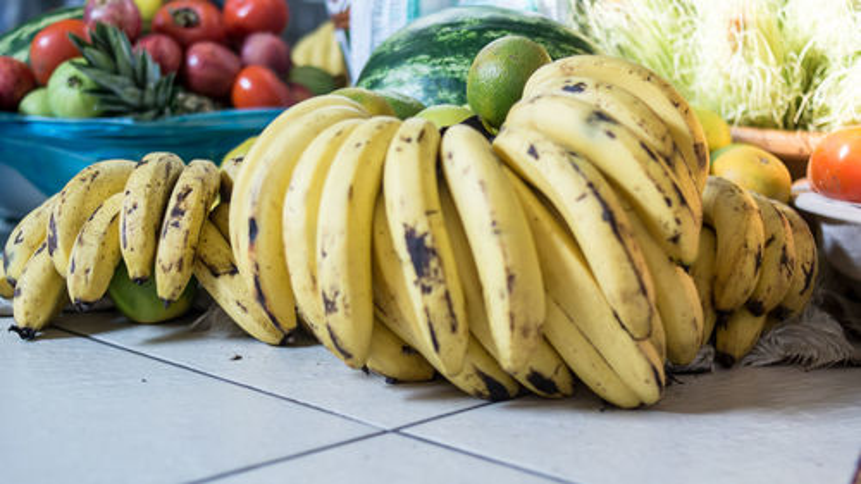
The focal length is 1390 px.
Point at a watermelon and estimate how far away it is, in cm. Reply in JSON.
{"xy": [455, 49], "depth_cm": 133.8}
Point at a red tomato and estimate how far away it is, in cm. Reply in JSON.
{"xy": [54, 47], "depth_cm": 150.1}
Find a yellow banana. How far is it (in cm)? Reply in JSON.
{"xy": [424, 242], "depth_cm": 84.5}
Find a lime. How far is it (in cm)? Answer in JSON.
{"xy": [501, 76], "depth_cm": 97.8}
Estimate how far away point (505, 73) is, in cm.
97.7
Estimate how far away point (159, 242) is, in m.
1.008
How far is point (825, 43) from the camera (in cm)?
131.2
